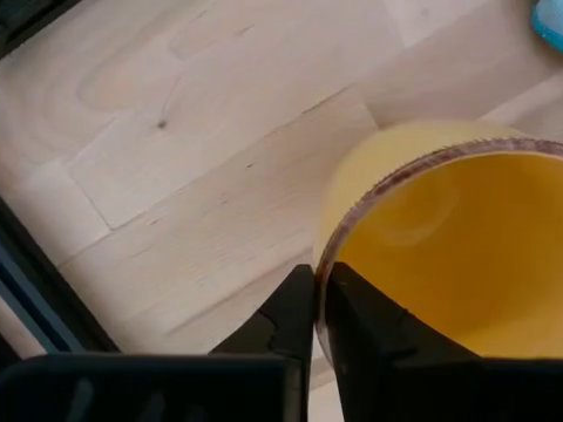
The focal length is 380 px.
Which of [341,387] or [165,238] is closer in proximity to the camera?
[341,387]

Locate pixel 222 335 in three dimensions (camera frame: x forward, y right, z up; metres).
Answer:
(0.208, -0.033, -0.069)

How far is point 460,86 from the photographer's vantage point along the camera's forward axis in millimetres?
175

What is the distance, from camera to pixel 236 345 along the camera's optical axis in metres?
0.060

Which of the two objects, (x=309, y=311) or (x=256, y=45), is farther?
(x=256, y=45)

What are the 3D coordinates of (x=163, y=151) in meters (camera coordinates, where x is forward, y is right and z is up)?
(0.184, -0.057, 0.029)

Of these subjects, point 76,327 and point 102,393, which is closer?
point 102,393

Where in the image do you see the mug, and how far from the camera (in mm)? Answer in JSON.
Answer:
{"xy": [494, 245], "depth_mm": 142}

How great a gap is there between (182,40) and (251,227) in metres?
0.093

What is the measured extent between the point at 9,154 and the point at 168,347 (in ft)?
0.419

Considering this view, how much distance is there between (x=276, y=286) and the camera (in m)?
0.201

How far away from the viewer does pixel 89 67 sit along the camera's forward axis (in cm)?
17.6

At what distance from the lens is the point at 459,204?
154mm

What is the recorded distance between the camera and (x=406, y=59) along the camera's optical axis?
0.173 meters

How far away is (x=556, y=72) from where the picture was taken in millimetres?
171

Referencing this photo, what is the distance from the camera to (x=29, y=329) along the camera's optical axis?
19.6 centimetres

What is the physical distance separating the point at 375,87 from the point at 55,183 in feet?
0.536
